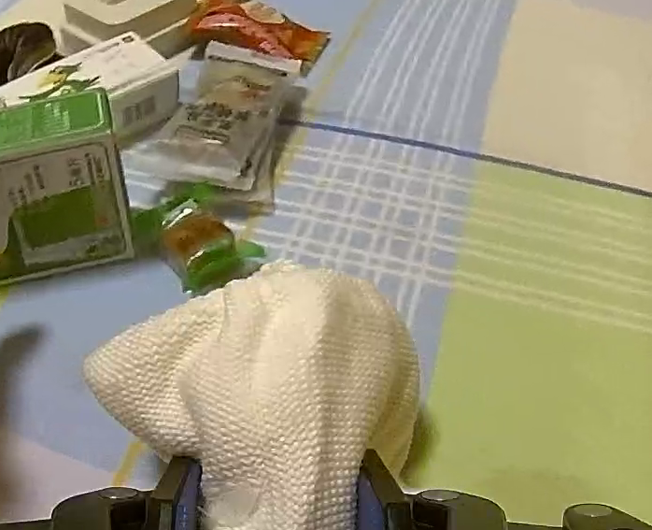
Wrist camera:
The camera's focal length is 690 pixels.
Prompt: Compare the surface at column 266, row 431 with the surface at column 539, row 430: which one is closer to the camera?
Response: The surface at column 266, row 431

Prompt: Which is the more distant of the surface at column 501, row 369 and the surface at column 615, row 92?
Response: The surface at column 615, row 92

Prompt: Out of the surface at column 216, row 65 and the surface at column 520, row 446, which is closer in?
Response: The surface at column 520, row 446

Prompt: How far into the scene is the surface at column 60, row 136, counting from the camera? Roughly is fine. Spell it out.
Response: Twenty centimetres

